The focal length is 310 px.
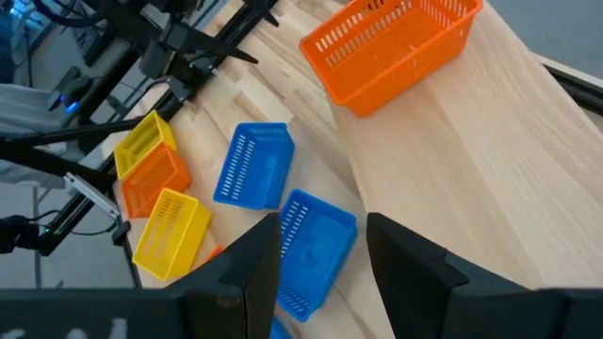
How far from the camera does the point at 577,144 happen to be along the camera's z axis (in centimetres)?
24.7

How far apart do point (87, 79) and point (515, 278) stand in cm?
115.2

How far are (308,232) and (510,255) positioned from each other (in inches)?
11.42

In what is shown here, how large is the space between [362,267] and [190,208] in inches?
14.40

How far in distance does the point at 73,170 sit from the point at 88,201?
4.57 inches

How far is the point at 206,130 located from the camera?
0.701m

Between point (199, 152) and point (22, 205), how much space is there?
2978 millimetres

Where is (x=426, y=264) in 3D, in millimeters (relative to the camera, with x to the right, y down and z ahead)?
(28, 20, 68)

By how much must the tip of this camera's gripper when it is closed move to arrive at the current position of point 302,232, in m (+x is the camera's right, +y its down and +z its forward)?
(-0.005, 0.077, 0.381)

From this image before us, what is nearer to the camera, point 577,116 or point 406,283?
point 406,283

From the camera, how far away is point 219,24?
833mm

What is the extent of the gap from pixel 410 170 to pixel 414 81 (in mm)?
98

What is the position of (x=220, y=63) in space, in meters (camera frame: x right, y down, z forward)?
(-0.199, -0.275, 0.770)

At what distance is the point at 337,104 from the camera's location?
1.011ft

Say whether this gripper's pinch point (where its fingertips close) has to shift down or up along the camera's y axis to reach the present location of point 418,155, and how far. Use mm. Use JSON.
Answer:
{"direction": "up", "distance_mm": 35}

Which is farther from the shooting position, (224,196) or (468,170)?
(224,196)

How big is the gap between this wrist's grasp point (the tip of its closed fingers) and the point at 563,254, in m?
0.225

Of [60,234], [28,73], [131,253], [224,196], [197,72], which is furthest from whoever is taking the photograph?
[28,73]

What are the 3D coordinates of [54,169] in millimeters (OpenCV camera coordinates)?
(-567, -9, 699)

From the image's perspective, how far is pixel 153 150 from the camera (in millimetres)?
680

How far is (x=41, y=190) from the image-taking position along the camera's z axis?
2724 mm

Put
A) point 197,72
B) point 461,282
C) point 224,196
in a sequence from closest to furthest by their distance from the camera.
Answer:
point 461,282 → point 224,196 → point 197,72

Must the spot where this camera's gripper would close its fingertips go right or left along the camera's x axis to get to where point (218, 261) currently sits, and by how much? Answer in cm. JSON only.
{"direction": "left", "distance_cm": 2.9}

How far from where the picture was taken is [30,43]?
385.5 centimetres

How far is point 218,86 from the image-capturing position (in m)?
0.742

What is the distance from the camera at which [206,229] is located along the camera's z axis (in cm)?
59.5

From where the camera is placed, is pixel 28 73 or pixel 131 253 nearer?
pixel 131 253
